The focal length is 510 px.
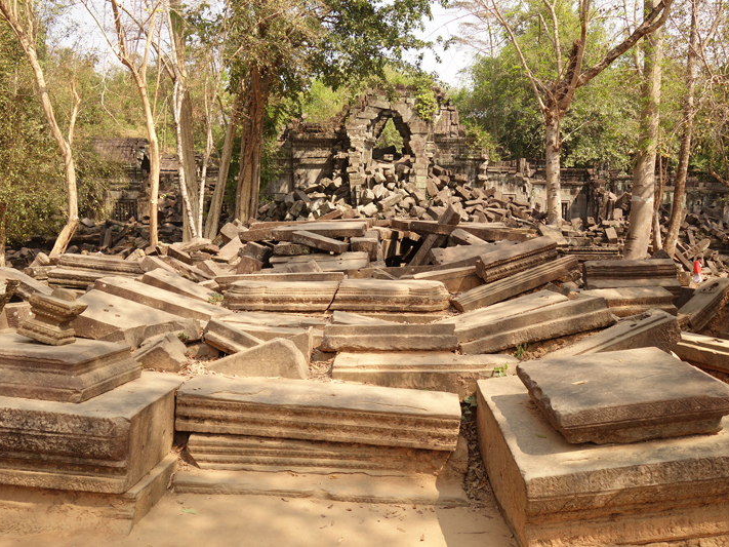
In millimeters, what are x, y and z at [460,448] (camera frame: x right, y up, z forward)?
(548, -995, 2900)

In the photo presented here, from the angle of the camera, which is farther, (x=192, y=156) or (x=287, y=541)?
(x=192, y=156)

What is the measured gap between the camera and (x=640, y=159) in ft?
32.8

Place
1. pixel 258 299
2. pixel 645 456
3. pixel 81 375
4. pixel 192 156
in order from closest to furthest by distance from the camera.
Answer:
pixel 645 456, pixel 81 375, pixel 258 299, pixel 192 156

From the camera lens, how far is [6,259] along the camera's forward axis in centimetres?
1472

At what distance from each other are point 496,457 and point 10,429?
2.26 meters

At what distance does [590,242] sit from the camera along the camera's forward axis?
1246cm

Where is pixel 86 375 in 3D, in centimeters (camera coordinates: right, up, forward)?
(-133, -49, 249)

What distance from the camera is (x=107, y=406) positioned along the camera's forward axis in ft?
7.78

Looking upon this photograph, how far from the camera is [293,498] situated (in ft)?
8.43

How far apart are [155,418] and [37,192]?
13681 millimetres

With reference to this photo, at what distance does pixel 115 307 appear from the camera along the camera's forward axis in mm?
4009

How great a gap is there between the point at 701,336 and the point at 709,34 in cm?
725

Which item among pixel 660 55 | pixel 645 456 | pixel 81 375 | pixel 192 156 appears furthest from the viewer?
pixel 192 156

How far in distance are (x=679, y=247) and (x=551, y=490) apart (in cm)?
1577

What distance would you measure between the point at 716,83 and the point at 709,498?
860 centimetres

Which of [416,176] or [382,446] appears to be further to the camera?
[416,176]

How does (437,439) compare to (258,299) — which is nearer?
(437,439)

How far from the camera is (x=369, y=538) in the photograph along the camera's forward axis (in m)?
2.30

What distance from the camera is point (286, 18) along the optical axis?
12460mm

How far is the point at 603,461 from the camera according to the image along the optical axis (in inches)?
81.3

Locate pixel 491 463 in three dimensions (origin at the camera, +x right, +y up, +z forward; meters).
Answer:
(0.67, -0.99, 2.67)

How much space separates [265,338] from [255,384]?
2.30 feet
